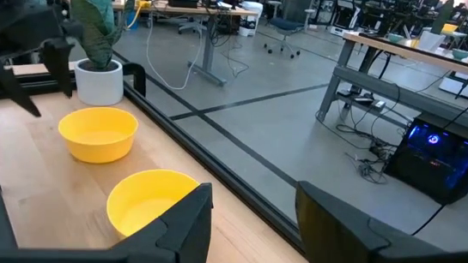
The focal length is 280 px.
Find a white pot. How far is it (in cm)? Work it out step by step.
Location: (100, 88)
Endpoints: (77, 82), (122, 81)
Apparent span = sqrt((122 - 77)**2 + (82 - 81)**2) = 45 px
True span ~ 9.1 cm
Distance = focal length * true span / apparent span = 280 * 9.1 / 45 = 56.6 cm
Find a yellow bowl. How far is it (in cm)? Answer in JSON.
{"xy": [98, 129], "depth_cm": 50.1}
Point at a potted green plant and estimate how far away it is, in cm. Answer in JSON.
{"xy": [98, 70], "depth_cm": 58.9}
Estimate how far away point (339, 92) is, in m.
2.92
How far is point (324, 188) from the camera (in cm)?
194.8
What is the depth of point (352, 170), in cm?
220.9
